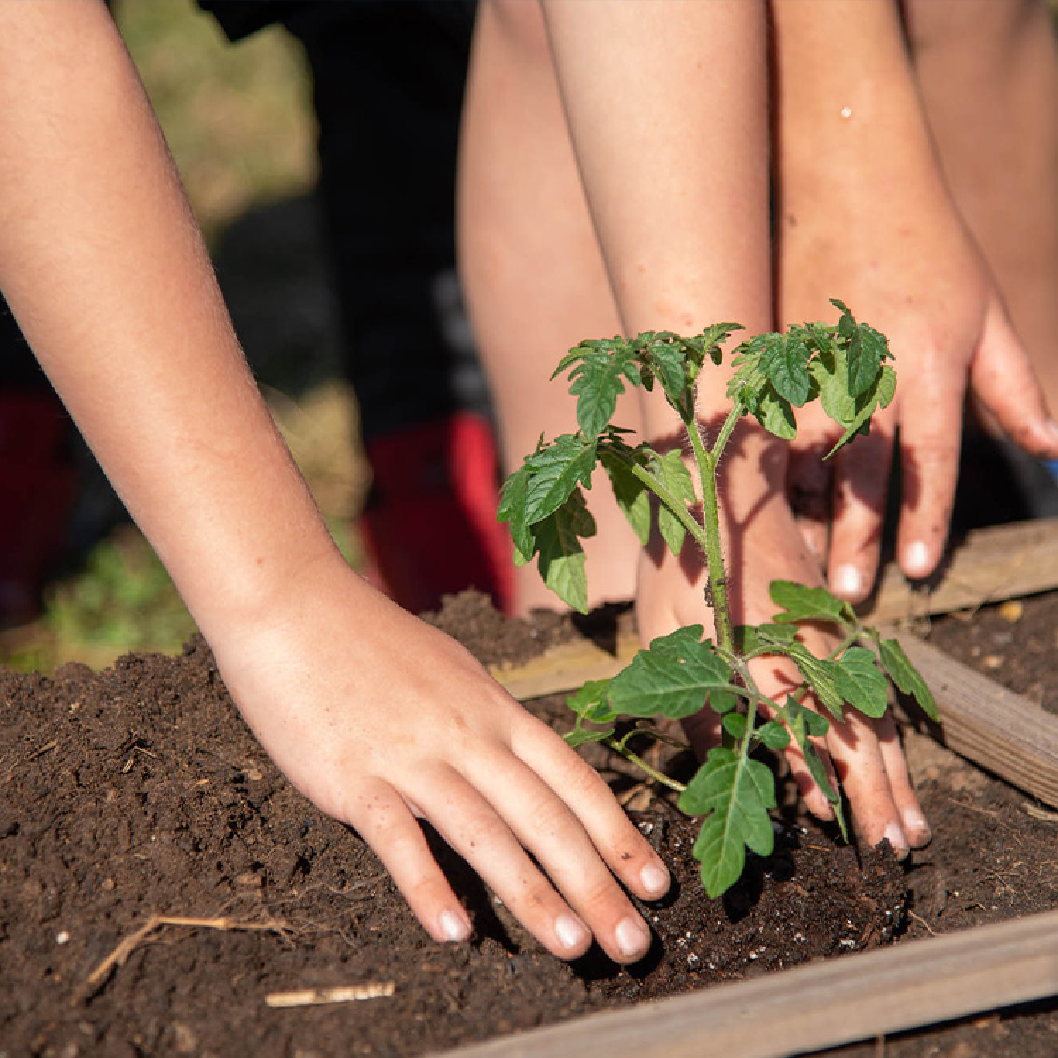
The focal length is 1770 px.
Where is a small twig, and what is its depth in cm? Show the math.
Location: (154, 926)
Edge pixels: (75, 993), (284, 923)
Apparent size = √((284 - 75)² + (993 - 923)²) = 220 px
Physical size ≈ 6.5 cm
Distance = focal length × physical size / apparent size = 1770 × 6.5 / 220 = 52.3 cm
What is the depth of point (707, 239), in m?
0.670
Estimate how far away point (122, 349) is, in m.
0.583
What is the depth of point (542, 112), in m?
0.796
